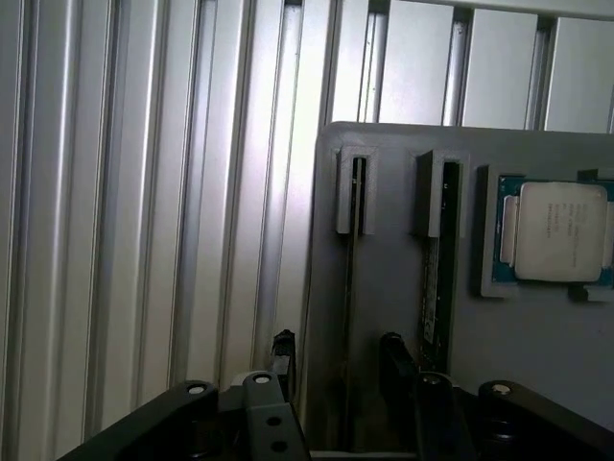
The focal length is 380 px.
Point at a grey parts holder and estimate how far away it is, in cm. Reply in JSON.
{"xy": [542, 340], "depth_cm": 17.4}
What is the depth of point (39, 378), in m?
0.18
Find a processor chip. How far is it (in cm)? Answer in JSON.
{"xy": [561, 223], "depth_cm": 15.8}
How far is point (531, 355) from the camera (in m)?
0.17
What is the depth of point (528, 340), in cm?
17.4
